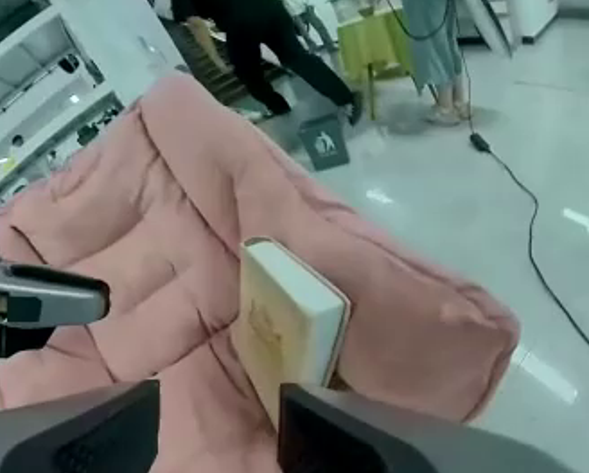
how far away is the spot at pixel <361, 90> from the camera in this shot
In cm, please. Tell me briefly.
The spot at pixel <361, 90> appears at a camera distance of 199.1 cm.
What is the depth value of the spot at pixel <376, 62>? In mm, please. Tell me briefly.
The spot at pixel <376, 62> is at a depth of 1611 mm.
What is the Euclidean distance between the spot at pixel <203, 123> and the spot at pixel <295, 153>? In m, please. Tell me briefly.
The distance from the spot at pixel <203, 123> to the spot at pixel <295, 153> is 1.462 m.
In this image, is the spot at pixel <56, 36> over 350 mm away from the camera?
yes
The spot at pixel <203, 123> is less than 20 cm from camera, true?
no
